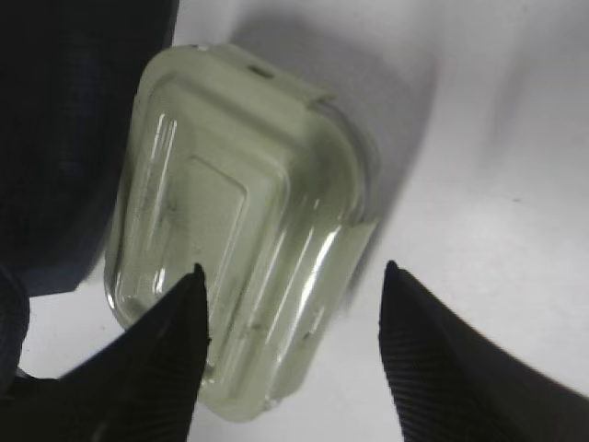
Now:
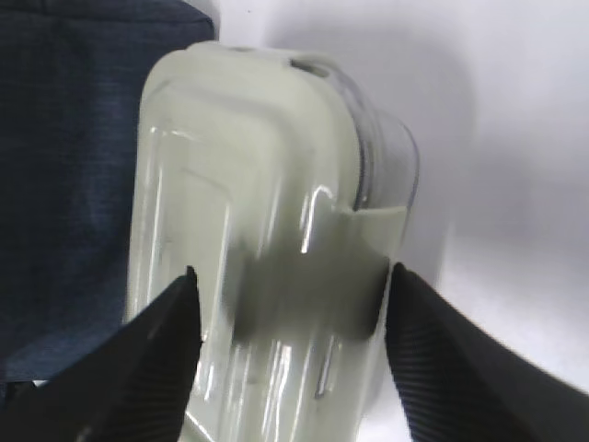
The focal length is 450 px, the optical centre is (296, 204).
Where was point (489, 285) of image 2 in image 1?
[406, 250]
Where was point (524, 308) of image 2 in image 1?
[426, 266]
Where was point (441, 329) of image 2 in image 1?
on the gripper
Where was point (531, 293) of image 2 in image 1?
[432, 257]
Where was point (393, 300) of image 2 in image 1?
on the gripper
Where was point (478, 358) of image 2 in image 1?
on the gripper
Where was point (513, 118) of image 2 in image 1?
[439, 144]
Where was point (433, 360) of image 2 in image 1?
on the gripper
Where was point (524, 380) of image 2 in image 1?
on the gripper
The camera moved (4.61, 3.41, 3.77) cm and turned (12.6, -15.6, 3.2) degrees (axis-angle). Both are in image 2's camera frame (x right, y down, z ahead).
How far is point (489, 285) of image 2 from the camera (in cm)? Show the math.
Match in image 1: (406, 250)
Lens distortion: small
Corrected for the turn = (406, 250) rotated by (-12.6, 15.6, -3.2) degrees = (565, 355)
Shift in x = 565 - 489 = 76 px
Pixels from centre = 565 - 296 = 269 px
Depth = (focal length · move right - pixels from centre · move ahead) / shift = (450 · 4.61 - 269 · 3.77) / 76 = (2074.5 - 1014.13) / 76 = 1060.37 / 76 = 14.0 cm
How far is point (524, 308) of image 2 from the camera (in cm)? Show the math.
Match in image 1: (426, 266)
Lens distortion: small
Corrected for the turn = (426, 266) rotated by (-12.6, 15.6, -3.2) degrees = (595, 376)
Shift in x = 595 - 524 = 71 px
Pixels from centre = 595 - 296 = 299 px
Depth = (focal length · move right - pixels from centre · move ahead) / shift = (450 · 4.61 - 299 · 3.77) / 71 = (2074.5 - 1127.23) / 71 = 947.27 / 71 = 13.3 cm
